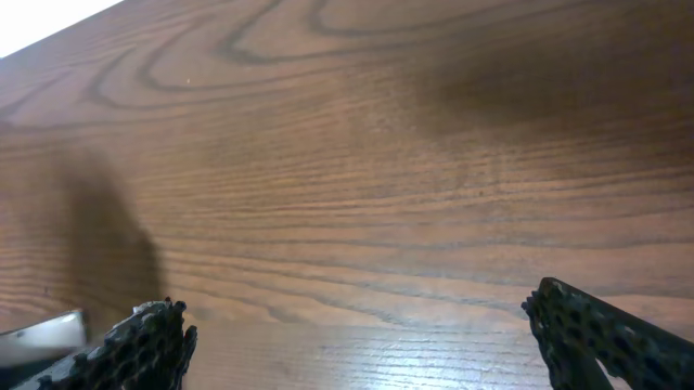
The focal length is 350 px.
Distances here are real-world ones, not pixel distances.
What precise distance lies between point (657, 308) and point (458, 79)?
176mm

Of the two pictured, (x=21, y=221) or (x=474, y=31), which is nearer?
(x=474, y=31)

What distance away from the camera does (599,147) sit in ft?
0.677

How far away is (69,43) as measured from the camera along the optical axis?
0.432 meters

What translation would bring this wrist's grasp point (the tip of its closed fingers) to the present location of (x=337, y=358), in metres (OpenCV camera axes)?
(-0.004, 0.086, 0.161)

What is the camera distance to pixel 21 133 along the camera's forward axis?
1.490 feet

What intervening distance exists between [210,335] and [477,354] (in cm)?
21.7

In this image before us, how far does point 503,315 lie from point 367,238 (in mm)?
101

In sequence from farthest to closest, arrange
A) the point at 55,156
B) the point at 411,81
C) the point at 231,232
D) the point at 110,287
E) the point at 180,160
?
the point at 55,156 → the point at 110,287 → the point at 180,160 → the point at 231,232 → the point at 411,81

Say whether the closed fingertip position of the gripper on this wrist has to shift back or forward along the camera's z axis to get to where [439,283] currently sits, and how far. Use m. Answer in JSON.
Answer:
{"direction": "forward", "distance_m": 0.139}

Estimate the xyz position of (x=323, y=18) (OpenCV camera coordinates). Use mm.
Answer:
(-17, -145, 290)

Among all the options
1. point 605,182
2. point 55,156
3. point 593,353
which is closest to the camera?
point 593,353

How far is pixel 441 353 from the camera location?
0.750 ft

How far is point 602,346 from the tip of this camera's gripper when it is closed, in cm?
5.7

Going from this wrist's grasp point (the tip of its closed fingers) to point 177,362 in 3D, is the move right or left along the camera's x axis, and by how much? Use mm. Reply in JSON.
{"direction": "left", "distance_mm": 45}

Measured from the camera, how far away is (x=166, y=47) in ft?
1.187

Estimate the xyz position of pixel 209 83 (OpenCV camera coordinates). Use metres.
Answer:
(-0.127, -0.104, 0.333)

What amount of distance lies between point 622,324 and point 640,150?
0.183 m

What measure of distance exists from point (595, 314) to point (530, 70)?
19.8 centimetres

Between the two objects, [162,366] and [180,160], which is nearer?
[162,366]

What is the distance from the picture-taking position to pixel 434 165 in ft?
0.798

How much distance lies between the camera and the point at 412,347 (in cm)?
23.7

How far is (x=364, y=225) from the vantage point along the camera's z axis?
259mm

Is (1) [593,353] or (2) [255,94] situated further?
(2) [255,94]

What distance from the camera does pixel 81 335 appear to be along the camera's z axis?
262 millimetres

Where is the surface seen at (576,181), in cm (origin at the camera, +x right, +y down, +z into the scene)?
(13.9, -0.7, 20.9)

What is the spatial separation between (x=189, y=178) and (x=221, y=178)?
3.9 cm
